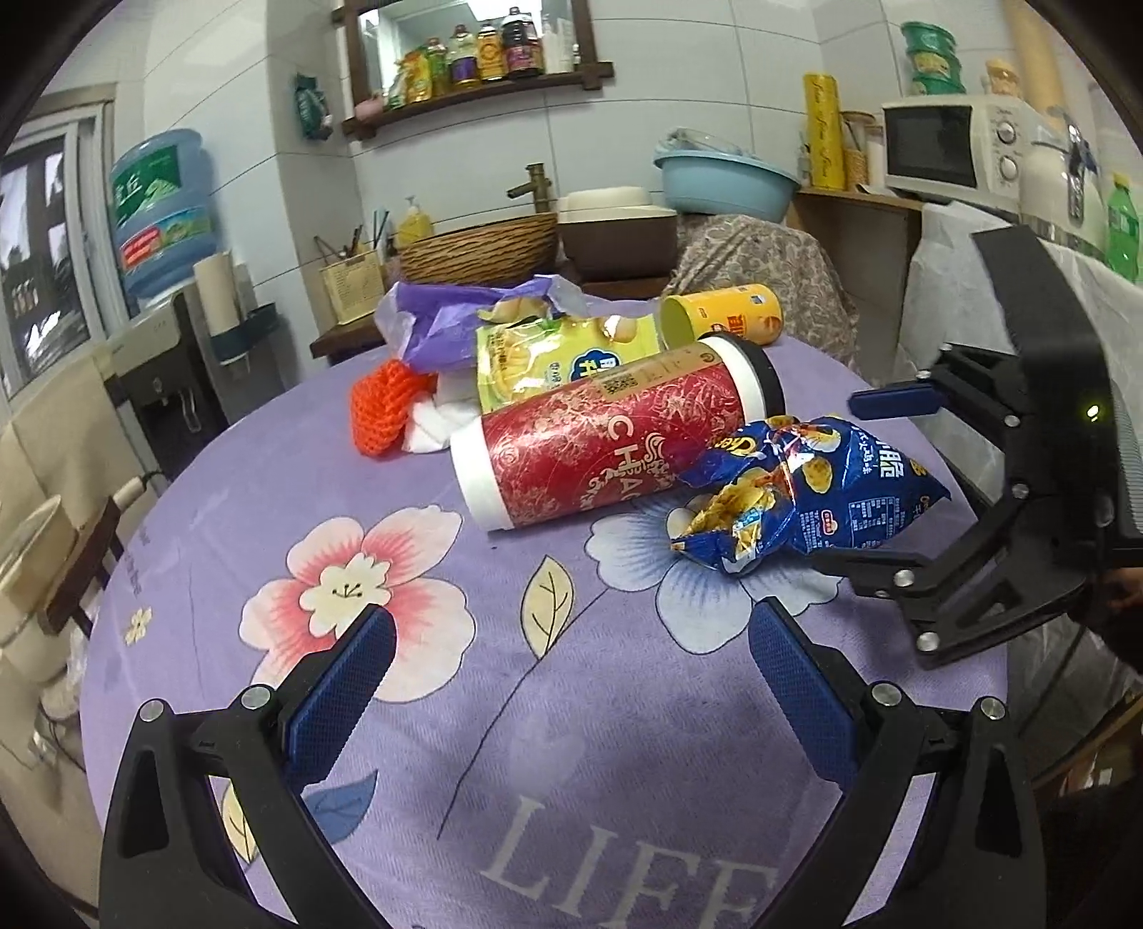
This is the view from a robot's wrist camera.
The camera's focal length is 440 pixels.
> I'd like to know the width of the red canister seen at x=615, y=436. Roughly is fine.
7 centimetres.
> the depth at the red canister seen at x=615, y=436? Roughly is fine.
21 centimetres.
